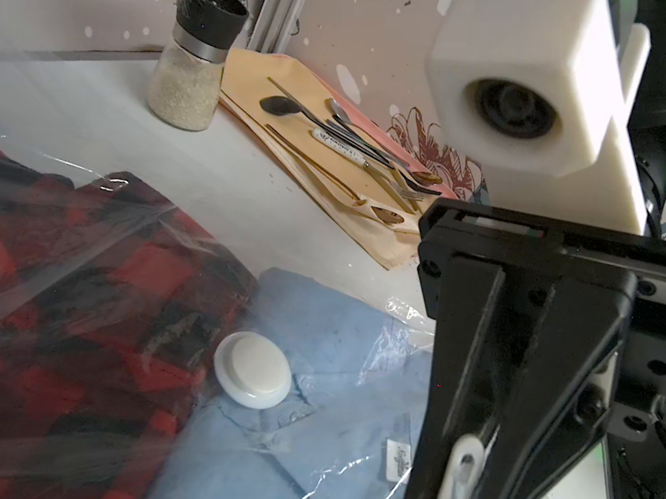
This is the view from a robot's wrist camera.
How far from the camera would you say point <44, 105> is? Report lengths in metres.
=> around 0.468 metres
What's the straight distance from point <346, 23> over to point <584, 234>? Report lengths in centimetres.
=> around 73.8 centimetres
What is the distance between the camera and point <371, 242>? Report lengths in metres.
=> around 0.544 metres
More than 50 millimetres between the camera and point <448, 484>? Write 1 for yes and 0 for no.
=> 1
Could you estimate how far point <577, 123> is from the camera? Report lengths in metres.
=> around 0.076 metres
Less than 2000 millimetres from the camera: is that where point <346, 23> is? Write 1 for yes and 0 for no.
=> 1
